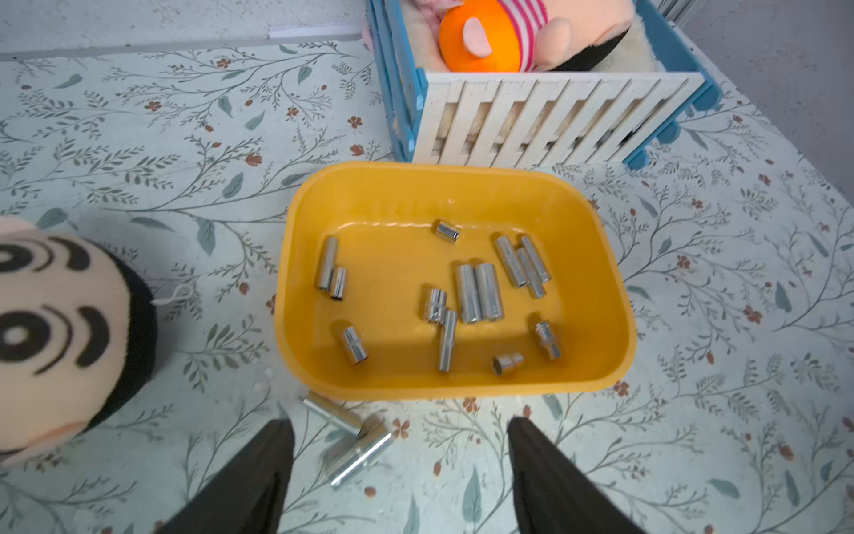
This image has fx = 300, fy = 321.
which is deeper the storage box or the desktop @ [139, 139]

the desktop

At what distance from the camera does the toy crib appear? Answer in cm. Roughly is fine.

roughly 27 centimetres

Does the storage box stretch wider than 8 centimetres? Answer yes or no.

yes

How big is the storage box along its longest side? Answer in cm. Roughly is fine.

roughly 25 centimetres

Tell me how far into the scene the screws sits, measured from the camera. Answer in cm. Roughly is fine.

roughly 25 centimetres

